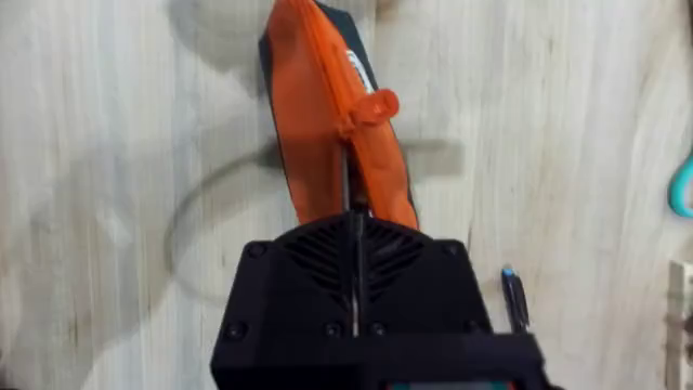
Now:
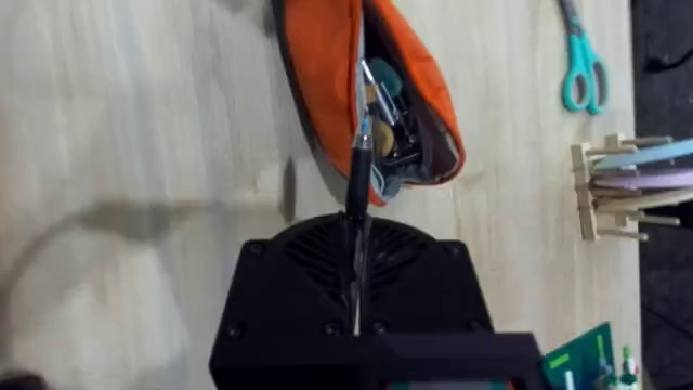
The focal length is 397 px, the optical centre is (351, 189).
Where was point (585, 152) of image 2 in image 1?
[688, 278]
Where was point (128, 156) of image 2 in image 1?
[101, 214]
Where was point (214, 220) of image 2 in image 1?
[176, 286]
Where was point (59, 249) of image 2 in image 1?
[36, 289]
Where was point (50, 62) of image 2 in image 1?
[42, 120]
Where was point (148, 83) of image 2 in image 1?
[126, 145]
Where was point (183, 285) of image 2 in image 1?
[140, 341]
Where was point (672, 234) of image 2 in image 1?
out of view
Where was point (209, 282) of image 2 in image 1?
[165, 343]
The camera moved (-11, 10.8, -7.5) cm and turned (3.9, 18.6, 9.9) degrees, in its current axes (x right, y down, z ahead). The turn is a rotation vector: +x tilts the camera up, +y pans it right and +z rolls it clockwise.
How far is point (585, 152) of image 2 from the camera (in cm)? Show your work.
In image 1: (688, 278)
Lens distortion: small
Corrected for the turn = (688, 278) rotated by (-3.9, -18.6, -9.9) degrees = (522, 248)
Shift in y = 248 - 152 = 96 px
Pixels from centre = 248 - 189 = 59 px
Depth = (focal length * move down - pixels from centre * move ahead) / shift = (397 * 10.8 - 59 * (-7.5)) / 96 = (4287.6 - (-442.5)) / 96 = 4730.1 / 96 = 49.3 cm
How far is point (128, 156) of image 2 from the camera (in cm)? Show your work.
In image 1: (101, 214)
Lens distortion: small
Corrected for the turn = (101, 214) rotated by (-3.9, -18.6, -9.9) degrees = (-125, 326)
Shift in x = -125 - 128 = -253 px
Pixels from centre = -125 - 351 = -476 px
Depth = (focal length * move right - pixels from centre * move ahead) / shift = (397 * (-11) - (-476) * (-7.5)) / (-253) = (-4367 - 3570) / (-253) = -7937 / (-253) = 31.4 cm
